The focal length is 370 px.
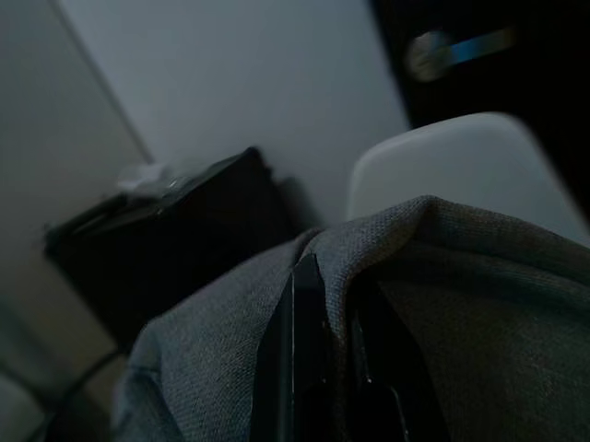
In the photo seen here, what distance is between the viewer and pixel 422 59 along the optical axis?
1.819ft

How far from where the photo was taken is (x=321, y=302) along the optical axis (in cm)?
8.0

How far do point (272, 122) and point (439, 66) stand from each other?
0.413 m

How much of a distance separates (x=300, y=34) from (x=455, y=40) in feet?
1.164

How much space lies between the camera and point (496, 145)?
45.6 cm

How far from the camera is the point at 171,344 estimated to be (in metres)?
0.102

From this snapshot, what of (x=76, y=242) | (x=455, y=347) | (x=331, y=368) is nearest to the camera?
(x=331, y=368)

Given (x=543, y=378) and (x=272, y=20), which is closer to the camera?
(x=543, y=378)

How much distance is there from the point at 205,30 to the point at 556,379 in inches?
35.63

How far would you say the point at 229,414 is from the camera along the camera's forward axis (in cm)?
8.2

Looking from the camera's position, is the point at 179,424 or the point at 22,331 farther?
the point at 22,331

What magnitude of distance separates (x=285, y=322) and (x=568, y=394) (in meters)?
0.071

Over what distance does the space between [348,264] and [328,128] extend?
0.777m

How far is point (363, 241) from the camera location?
8.7 centimetres

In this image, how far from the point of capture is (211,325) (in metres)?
0.099

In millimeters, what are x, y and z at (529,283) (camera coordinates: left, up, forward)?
(-63, -18, 99)

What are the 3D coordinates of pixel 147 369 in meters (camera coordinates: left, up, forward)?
(0.041, -0.043, 0.103)

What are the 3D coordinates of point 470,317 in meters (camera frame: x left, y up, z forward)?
(-0.046, -0.026, 0.097)

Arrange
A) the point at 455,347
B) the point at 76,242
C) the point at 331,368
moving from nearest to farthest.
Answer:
the point at 331,368, the point at 455,347, the point at 76,242

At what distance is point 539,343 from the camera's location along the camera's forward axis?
94mm

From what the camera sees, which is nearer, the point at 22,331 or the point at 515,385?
the point at 515,385

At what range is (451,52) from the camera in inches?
21.06

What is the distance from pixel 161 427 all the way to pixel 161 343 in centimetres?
2.1
